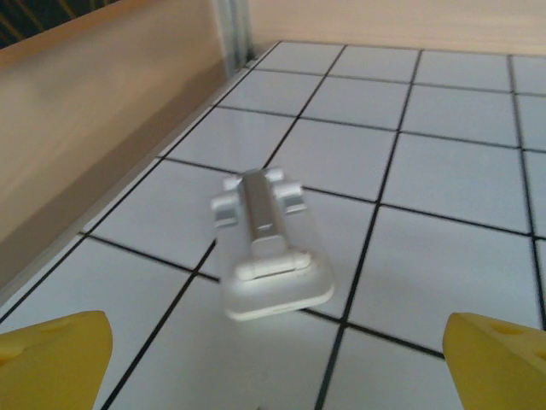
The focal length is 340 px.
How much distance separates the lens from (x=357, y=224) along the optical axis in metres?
0.241

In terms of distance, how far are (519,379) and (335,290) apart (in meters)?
0.139

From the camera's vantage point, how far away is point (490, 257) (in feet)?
0.692

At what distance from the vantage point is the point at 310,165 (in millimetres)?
294

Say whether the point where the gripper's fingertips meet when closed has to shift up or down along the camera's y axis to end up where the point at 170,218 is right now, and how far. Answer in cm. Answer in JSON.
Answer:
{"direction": "up", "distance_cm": 2.5}

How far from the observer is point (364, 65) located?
42.4 centimetres

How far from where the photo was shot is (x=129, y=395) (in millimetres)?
174

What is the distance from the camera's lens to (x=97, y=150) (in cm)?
34.1

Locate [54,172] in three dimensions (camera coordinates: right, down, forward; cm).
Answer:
(-19.8, -3.2, 30.4)

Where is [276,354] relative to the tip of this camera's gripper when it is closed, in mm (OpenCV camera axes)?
(1, 45, 87)

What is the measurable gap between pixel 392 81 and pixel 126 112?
30.2cm

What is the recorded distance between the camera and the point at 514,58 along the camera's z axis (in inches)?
15.64

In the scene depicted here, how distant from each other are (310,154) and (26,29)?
0.249 metres

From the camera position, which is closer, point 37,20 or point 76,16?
point 37,20

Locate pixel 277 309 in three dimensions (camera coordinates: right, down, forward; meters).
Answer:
(0.004, 0.058, 0.192)

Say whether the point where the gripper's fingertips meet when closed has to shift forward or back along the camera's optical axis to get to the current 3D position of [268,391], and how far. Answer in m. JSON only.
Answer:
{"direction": "forward", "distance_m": 0.075}

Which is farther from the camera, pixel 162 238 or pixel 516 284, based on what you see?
pixel 162 238

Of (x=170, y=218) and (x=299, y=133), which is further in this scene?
(x=299, y=133)

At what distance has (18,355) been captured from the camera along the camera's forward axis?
0.069m

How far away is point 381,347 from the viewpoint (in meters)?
0.178

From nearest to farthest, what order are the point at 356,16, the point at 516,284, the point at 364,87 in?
1. the point at 516,284
2. the point at 364,87
3. the point at 356,16

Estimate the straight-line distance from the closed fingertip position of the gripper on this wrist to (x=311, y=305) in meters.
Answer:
0.105

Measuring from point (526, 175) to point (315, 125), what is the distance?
0.599ft

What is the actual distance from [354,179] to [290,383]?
0.164m

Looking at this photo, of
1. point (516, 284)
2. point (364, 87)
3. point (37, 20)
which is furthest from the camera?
point (364, 87)

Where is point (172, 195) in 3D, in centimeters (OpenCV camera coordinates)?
(-8.3, -1.0, 28.2)

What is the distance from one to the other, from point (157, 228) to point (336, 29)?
0.381m
